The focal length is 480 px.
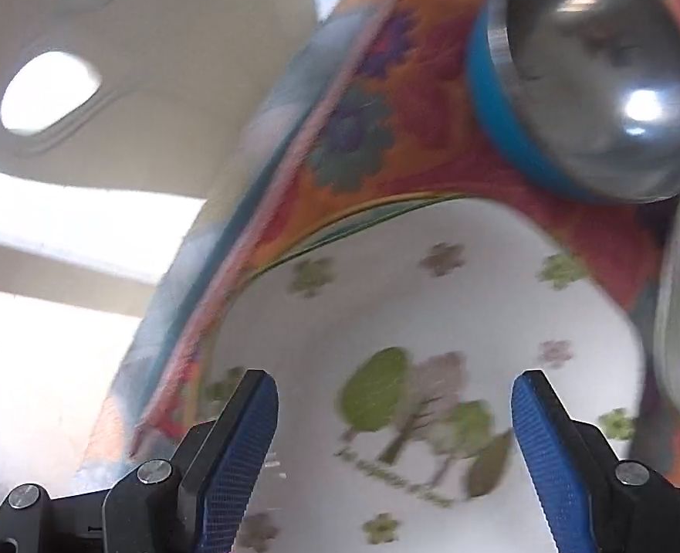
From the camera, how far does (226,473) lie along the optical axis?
82 mm

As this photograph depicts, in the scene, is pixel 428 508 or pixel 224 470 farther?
pixel 428 508

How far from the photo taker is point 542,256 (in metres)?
0.172

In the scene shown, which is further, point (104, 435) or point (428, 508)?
point (104, 435)

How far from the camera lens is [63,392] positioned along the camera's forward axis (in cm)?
88.5

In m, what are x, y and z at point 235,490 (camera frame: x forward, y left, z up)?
(0.086, 0.021, -0.042)

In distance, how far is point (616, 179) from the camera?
165mm

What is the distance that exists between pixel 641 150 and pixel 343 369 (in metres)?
0.162

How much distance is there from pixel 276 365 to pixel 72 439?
3.199 ft

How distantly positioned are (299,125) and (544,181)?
0.359 ft

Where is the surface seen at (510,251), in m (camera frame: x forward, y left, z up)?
(0.171, -0.064, 0.009)

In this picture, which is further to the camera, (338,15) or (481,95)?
(338,15)

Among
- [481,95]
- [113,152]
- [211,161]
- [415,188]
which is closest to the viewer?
[481,95]

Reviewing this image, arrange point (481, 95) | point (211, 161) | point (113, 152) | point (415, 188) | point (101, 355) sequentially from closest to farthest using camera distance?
point (481, 95)
point (415, 188)
point (113, 152)
point (211, 161)
point (101, 355)

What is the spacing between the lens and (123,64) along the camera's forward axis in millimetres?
204

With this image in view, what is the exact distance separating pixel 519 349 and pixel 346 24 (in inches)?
6.79

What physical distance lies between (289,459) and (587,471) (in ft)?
0.430

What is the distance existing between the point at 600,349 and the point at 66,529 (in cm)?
19.3

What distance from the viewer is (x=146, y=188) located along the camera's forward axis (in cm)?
26.7

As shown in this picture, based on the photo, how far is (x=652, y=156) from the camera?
171 millimetres

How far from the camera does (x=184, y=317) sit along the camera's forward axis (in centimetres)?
19.9

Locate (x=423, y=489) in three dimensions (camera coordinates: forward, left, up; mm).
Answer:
(185, -33, -91)

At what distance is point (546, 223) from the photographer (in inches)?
8.30
